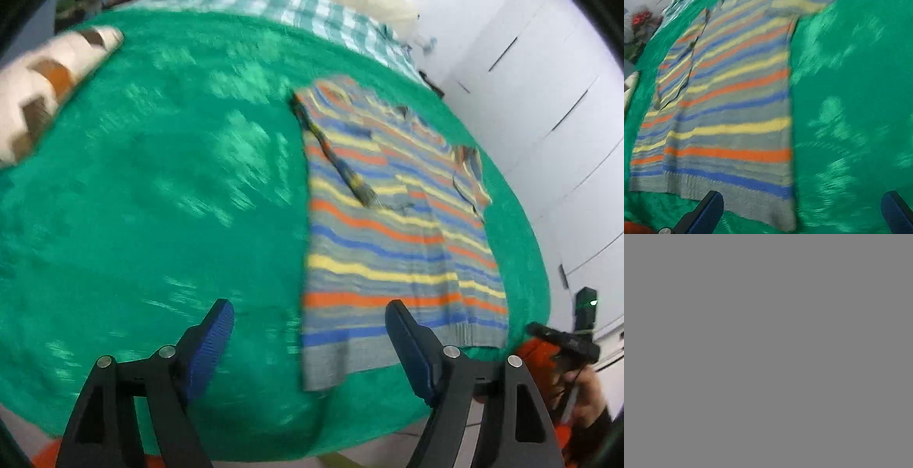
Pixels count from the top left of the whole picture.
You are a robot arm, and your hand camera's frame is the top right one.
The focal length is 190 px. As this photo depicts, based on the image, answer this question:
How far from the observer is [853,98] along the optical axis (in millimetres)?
135

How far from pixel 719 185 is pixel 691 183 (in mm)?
49

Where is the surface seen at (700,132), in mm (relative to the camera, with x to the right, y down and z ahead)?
(-82, 16, 216)

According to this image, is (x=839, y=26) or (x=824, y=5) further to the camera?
(x=824, y=5)

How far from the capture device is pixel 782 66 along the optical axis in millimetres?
188

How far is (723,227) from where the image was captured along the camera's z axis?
0.545ft

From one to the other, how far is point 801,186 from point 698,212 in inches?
3.17

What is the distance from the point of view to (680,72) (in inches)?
14.03

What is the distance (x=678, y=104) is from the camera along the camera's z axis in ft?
0.935

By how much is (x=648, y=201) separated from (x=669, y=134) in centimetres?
13.0

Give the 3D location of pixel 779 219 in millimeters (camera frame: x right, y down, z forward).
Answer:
(6, 81, 133)

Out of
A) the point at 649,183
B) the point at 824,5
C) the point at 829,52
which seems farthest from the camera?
the point at 649,183

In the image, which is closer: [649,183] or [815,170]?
[815,170]

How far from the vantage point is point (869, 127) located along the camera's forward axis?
12.1cm

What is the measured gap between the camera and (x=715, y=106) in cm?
21.9

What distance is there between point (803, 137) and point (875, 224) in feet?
0.283

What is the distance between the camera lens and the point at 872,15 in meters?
0.166

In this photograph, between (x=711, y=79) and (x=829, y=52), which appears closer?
(x=829, y=52)

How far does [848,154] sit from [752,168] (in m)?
0.081

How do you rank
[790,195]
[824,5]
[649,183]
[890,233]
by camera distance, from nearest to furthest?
[890,233], [790,195], [824,5], [649,183]

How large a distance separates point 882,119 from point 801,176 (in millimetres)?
75

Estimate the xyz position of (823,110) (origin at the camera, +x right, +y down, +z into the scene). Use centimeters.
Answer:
(4.3, -0.6, 14.5)

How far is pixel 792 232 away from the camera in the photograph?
0.128 m
